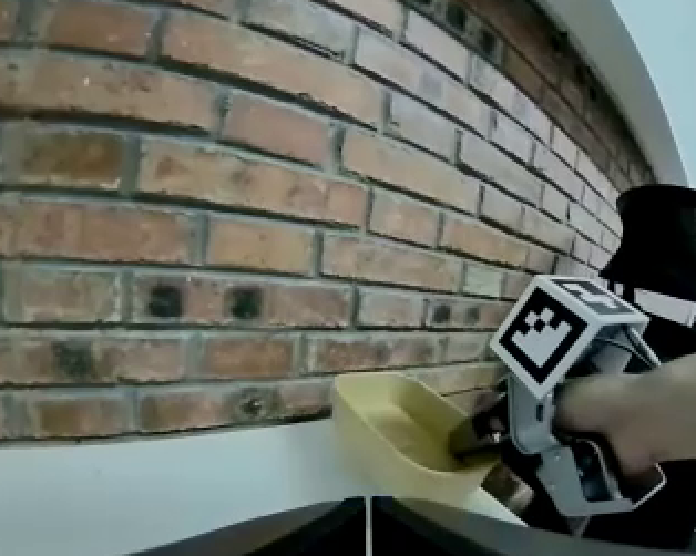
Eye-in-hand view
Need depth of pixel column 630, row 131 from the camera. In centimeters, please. Maybe 74.4 cm.
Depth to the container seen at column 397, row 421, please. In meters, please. 0.349 m from the camera.
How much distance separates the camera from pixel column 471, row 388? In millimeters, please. 575 mm or so.
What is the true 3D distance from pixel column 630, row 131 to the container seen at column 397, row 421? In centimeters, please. roughly 100.8 cm
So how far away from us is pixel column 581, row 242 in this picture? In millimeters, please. The camera is 696 mm from pixel column 581, row 242.
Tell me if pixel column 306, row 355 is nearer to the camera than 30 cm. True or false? false
